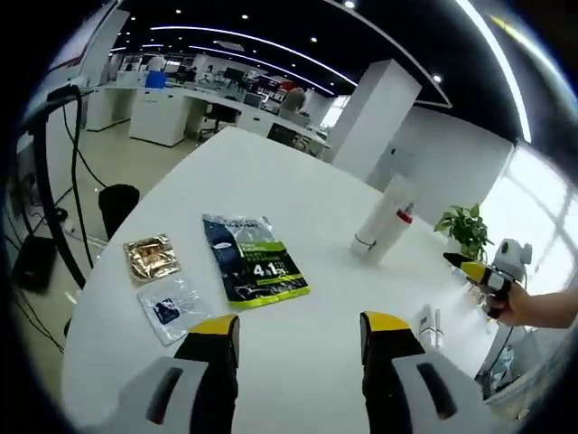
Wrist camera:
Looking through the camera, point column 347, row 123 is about 98.8 inches away.
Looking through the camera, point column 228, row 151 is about 20.6 inches away.
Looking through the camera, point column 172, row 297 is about 6.0 inches away.
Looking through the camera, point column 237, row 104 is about 83.7 inches away.
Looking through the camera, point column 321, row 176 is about 29.5 inches away.
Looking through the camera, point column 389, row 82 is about 75.2 inches away.
